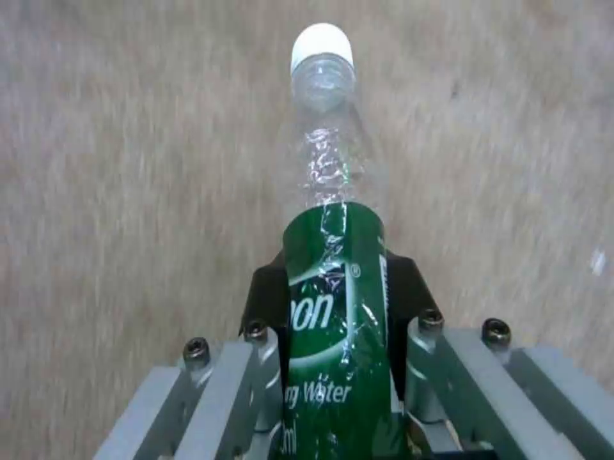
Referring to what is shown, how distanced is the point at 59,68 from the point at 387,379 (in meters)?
0.235

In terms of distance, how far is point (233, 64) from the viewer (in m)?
0.234

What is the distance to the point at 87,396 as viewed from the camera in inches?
5.54

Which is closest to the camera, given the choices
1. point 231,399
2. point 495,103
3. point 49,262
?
point 231,399

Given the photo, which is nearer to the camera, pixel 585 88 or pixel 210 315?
pixel 210 315

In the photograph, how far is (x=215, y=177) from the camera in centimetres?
19.6

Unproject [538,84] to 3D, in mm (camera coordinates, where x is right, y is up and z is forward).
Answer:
(243, 112, 328)

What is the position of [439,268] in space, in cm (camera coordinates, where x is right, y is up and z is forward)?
(8.9, -2.1, 21.2)

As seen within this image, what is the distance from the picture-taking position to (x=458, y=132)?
0.269 metres

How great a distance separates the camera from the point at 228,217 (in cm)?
18.9

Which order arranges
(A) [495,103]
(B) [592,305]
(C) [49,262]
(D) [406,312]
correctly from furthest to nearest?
(A) [495,103] > (B) [592,305] > (C) [49,262] > (D) [406,312]

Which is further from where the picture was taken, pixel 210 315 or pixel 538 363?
pixel 210 315

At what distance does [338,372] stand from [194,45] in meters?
0.216

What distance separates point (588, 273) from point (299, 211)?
262 mm

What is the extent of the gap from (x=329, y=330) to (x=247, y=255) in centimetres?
10.1

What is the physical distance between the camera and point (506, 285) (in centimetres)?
22.1

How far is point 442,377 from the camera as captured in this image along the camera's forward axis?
0.079 metres

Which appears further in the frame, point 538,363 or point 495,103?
point 495,103

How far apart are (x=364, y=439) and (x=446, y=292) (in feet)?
0.476

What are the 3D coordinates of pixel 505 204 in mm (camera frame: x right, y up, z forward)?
(158, 13, 251)

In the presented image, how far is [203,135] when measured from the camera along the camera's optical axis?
205 millimetres

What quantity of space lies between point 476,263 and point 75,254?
0.245 meters

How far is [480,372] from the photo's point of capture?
6.8 cm
